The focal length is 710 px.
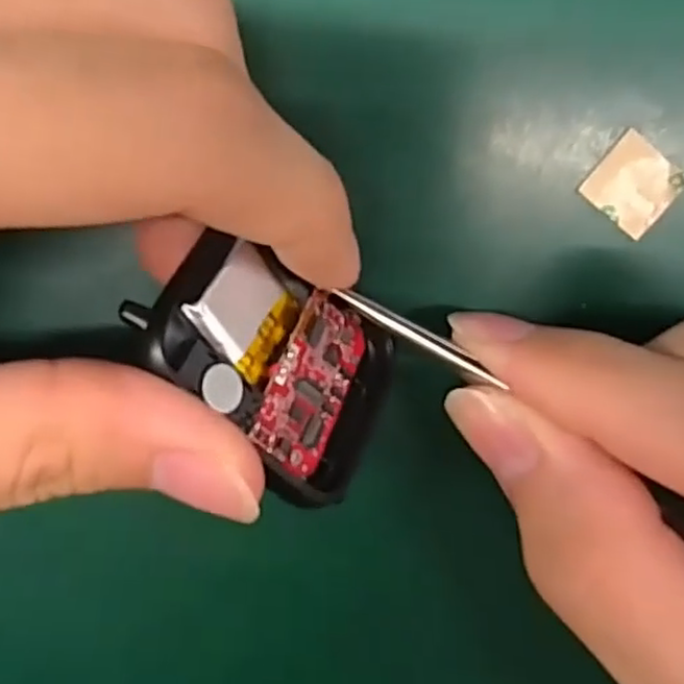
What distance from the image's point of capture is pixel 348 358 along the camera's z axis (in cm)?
12.9

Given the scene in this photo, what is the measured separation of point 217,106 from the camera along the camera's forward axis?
73 mm

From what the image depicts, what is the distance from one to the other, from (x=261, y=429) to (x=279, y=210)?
1.56 inches

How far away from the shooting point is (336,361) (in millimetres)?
127

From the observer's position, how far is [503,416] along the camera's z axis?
0.392ft

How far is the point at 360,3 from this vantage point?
10.15 inches

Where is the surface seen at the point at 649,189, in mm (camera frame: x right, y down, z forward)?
(57, -29, 136)

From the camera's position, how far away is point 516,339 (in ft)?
0.39

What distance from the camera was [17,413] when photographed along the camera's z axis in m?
0.09

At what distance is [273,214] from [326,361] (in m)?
0.04

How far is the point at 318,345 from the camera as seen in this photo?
12.5cm

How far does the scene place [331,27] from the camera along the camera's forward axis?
10.28 inches

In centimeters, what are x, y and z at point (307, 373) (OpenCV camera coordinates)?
(-0.6, 0.5, 12.2)

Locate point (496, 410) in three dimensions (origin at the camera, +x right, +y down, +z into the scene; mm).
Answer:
(24, 10, 120)
